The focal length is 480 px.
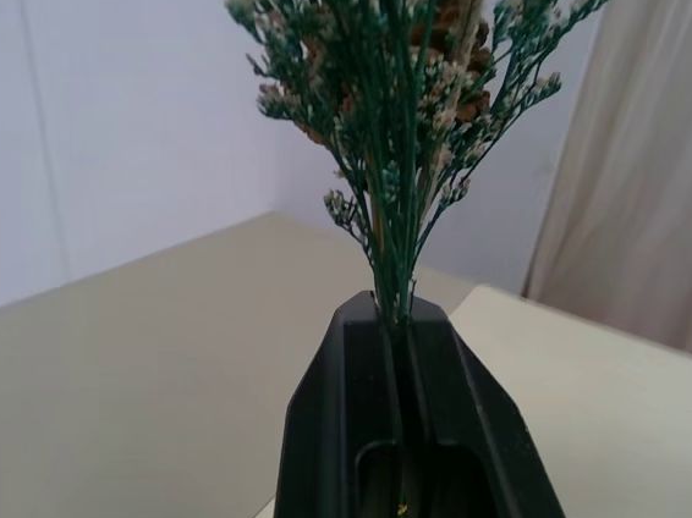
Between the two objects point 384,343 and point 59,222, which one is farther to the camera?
point 59,222

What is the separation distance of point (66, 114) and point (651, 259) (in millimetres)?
1050

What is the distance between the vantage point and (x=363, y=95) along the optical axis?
7.7 cm

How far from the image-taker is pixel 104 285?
0.589 meters

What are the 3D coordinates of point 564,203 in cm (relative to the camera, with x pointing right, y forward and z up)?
(45.3, 101.0, 11.5)

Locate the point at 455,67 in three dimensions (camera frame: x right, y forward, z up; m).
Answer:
(0.018, 0.080, 0.031)

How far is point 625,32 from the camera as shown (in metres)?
0.870

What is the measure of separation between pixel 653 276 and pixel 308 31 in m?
1.125

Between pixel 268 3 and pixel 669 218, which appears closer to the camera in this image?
pixel 268 3

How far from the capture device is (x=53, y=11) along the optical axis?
0.469 metres

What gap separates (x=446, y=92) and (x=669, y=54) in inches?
39.95

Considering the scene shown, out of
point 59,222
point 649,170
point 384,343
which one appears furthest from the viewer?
point 649,170

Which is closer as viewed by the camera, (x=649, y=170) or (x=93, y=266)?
(x=93, y=266)

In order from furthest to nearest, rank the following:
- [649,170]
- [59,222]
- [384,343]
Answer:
1. [649,170]
2. [59,222]
3. [384,343]

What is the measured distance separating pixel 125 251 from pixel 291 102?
1.998 ft

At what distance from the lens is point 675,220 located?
3.103 ft

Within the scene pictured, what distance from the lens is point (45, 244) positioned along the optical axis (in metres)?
0.531

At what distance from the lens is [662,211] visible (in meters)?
0.949

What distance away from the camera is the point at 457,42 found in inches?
3.11

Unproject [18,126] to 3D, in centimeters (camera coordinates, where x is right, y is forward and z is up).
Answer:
(-32.9, 47.4, 13.4)

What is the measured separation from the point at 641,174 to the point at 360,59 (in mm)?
1044

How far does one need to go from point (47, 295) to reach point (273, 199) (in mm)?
399

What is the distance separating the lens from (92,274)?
1.940 ft
